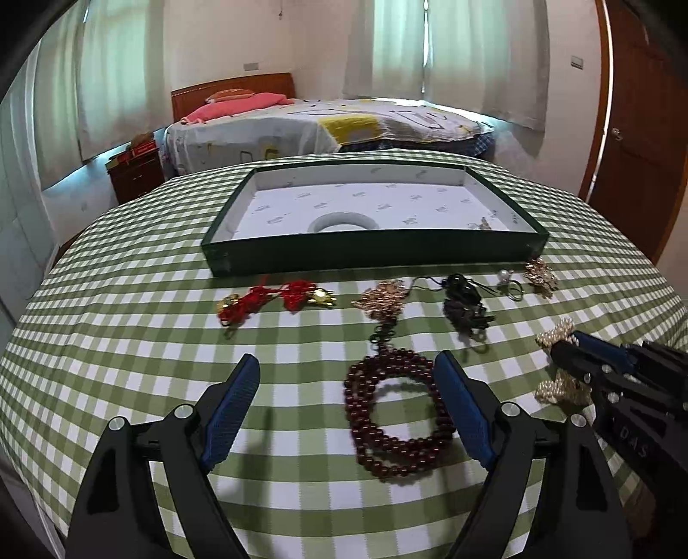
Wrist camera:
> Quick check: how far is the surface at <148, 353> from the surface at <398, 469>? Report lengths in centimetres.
18.0 cm
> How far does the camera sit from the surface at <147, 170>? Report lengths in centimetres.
144.1 cm
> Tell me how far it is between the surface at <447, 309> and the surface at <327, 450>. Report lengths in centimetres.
12.3 cm
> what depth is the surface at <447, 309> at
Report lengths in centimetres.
17.7 cm
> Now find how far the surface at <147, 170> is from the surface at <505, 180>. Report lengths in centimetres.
221.9 cm
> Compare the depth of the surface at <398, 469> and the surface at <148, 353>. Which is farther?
the surface at <148, 353>
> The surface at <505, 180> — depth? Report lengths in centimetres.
44.0 cm
